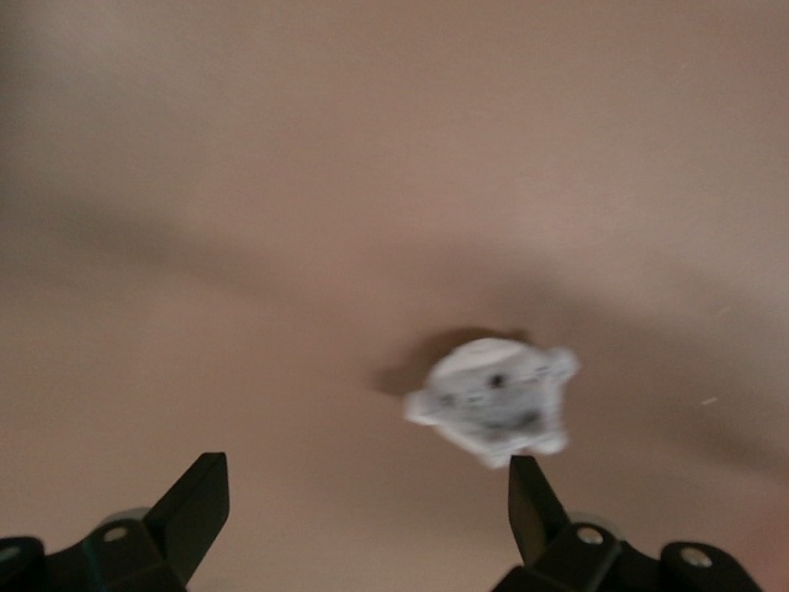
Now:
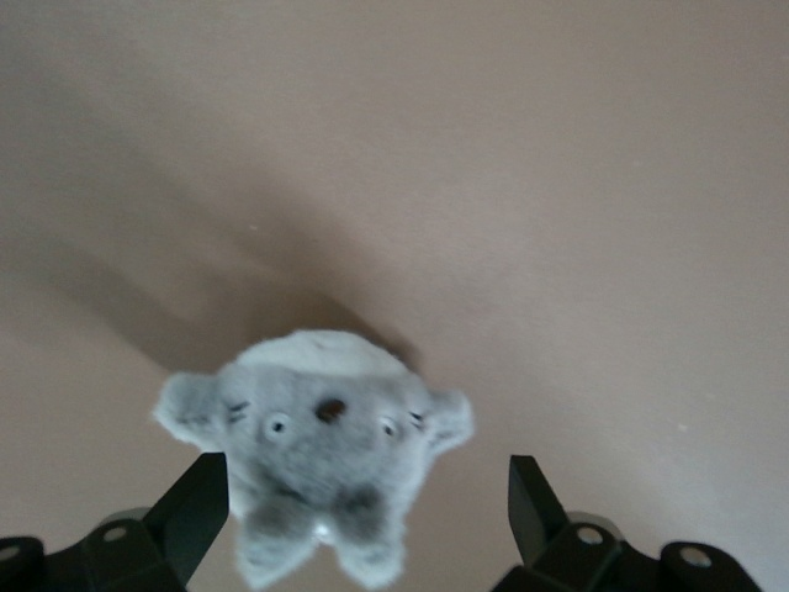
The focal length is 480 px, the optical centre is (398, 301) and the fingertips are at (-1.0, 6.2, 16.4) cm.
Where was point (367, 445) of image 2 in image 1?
[522, 391]
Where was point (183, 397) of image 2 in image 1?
[417, 403]
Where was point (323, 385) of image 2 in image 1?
[488, 372]
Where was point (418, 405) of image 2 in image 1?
[537, 363]
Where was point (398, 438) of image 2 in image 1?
[535, 383]
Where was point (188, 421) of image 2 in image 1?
[427, 413]
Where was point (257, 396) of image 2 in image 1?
[456, 389]
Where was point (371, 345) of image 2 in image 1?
[500, 340]
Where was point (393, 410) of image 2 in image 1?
[527, 370]
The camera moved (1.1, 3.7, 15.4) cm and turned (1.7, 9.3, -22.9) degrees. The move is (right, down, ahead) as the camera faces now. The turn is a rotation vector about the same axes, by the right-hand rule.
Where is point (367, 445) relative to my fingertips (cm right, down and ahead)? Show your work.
Same point in image 1: (522, 391)
Lens distortion: small, but the point shifts too little to triangulate reliably
Estimated depth: about 16.7 cm
Right of the camera = (x - centre x) * depth / focal length = (367 - 398) * 16.7 / 480 = -1.1 cm
Down from the camera = (y - centre y) * depth / focal length = (445 - 301) * 16.7 / 480 = 5.0 cm
Offset = (right, down, depth) - fingertips = (-1.1, 5.0, 16.7) - (-1.0, 6.2, 16.4) = (-0.1, -1.2, 0.3) cm
Between the fingers? maybe
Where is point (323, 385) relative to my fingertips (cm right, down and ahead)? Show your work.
Same point in image 1: (488, 372)
Lens distortion: small
Without the rotation = (488, 372) rotated by (-1.7, -9.3, 22.9) degrees = (374, 399)
Shift in x = 374 - 323 = 51 px
Pixels from centre = 374 - 398 = -24 px
Depth = (focal length * move right - pixels from centre * move ahead) / shift = (480 * 1.1 - (-24) * 15.4) / 51 = (528 - (-369.6)) / 51 = 897.6 / 51 = 17.6 cm
Right of the camera = (x - centre x) * depth / focal length = (323 - 398) * 17.6 / 480 = -2.8 cm
Down from the camera = (y - centre y) * depth / focal length = (385 - 301) * 17.6 / 480 = 3.1 cm
Offset = (right, down, depth) - fingertips = (-2.8, 3.1, 17.6) - (-1.0, 6.2, 16.4) = (-1.8, -3.1, 1.2) cm
Between the fingers? no
